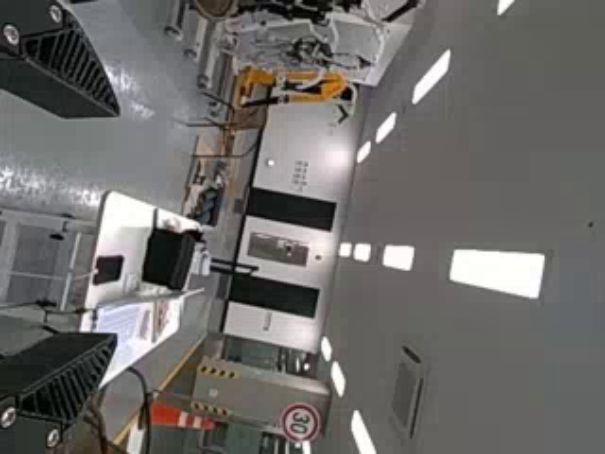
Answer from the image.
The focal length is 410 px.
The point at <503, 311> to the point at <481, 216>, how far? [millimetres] 848 millimetres.
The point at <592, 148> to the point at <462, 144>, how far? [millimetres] 1741 millimetres.
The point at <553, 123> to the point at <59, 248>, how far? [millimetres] 3040 millimetres.
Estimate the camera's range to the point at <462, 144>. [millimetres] 4025 millimetres.
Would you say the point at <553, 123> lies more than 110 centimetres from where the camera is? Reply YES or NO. YES.
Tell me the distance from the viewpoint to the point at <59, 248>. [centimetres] 209.6 centimetres.
